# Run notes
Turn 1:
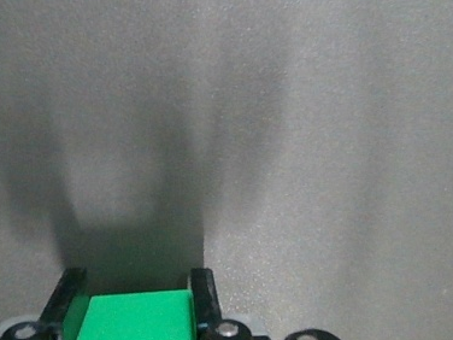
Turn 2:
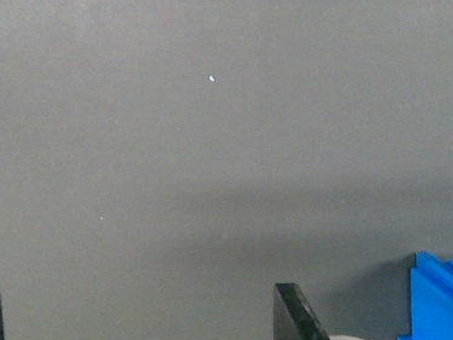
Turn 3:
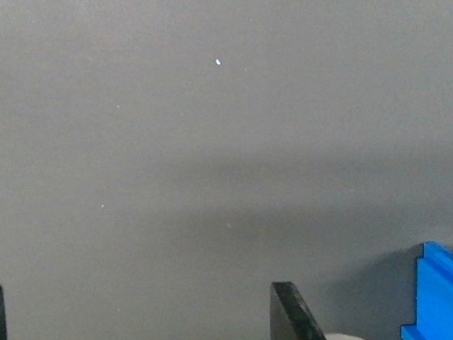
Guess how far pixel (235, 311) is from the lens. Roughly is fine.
63 cm
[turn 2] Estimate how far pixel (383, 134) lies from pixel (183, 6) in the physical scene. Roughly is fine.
29 cm
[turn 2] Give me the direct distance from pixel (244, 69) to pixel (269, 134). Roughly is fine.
9 cm
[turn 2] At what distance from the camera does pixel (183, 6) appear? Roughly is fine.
55 cm
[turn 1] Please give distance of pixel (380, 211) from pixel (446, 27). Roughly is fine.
7 cm
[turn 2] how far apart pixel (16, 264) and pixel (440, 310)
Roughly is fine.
51 cm
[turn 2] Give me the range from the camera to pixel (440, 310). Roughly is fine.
56 cm
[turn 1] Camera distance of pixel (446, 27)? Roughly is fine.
16 cm
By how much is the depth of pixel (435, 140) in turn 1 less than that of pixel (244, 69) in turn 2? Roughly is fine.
40 cm
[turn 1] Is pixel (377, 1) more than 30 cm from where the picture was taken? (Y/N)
N
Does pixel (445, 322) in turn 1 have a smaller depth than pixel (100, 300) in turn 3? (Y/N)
Y
